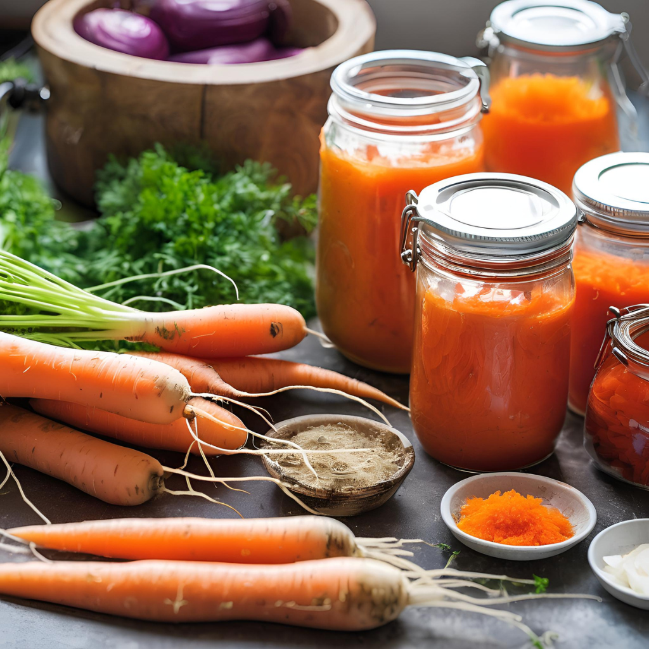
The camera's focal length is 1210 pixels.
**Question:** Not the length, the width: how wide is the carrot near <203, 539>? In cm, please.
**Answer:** roughly 2.1 cm

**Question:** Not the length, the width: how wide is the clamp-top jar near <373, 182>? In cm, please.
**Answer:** roughly 9.7 cm

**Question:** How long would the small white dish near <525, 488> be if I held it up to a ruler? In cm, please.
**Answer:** I make the small white dish near <525, 488> about 8.3 cm.

